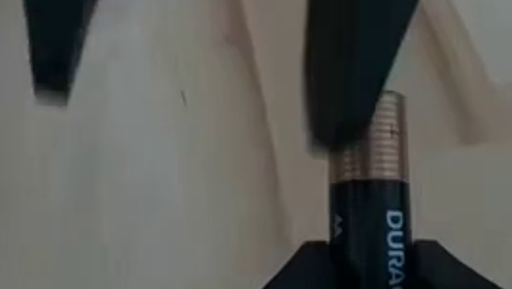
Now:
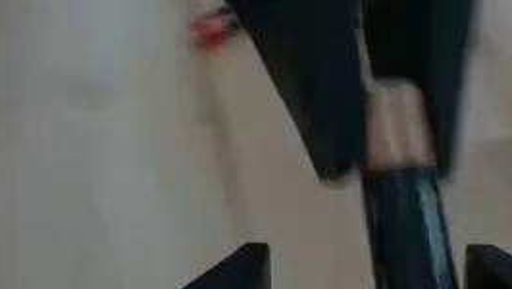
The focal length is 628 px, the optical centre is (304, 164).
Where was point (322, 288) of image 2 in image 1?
hidden
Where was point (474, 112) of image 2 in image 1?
out of view
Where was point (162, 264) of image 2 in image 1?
[176, 201]
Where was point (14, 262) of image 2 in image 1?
[8, 192]
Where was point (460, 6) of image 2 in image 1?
moved
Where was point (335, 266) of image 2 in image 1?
hidden
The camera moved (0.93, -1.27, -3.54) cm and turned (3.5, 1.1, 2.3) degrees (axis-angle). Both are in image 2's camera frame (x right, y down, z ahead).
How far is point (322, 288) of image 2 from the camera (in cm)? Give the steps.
Same point in image 1: hidden, so can't triangulate
Depth by eye ≈ 25.2 cm
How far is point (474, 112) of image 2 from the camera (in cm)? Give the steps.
Same point in image 1: out of view, so can't triangulate
Depth by eye ≈ 30.6 cm
